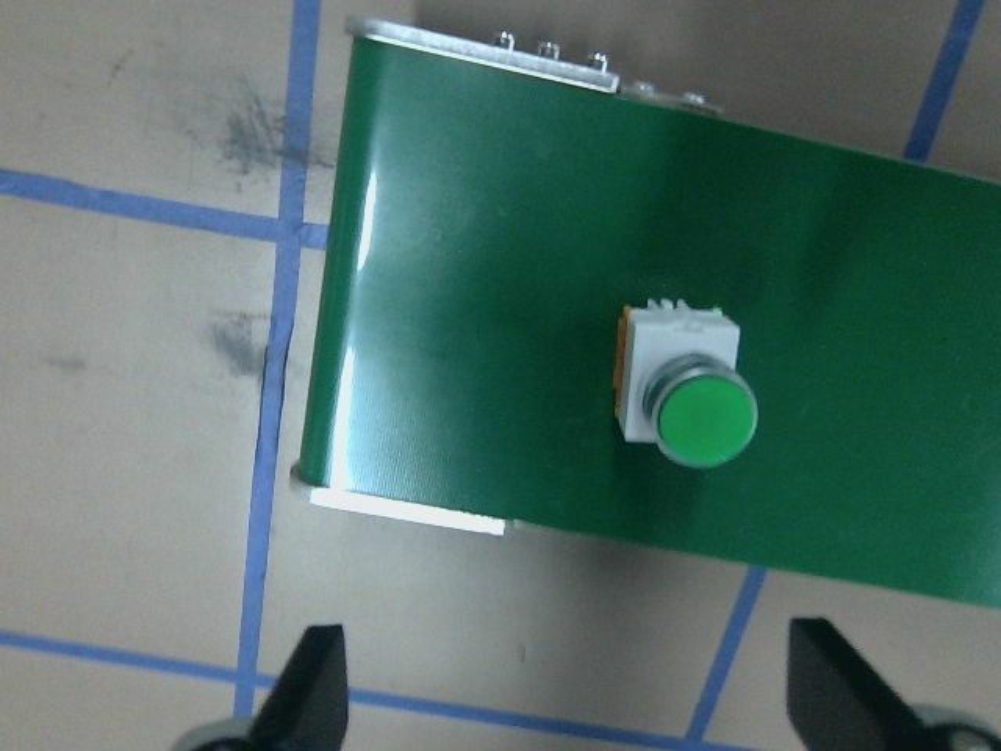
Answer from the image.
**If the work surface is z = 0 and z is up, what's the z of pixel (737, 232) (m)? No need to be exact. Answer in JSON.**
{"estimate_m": 0.07}

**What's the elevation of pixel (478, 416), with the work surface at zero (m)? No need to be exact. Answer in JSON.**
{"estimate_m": 0.07}

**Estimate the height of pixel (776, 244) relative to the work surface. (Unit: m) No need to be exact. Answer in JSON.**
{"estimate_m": 0.07}

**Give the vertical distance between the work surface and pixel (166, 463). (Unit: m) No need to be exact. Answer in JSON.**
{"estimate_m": 0.00}

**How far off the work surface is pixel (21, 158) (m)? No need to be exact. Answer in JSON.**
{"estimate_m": 0.00}

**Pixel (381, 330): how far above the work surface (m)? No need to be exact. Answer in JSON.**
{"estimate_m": 0.07}

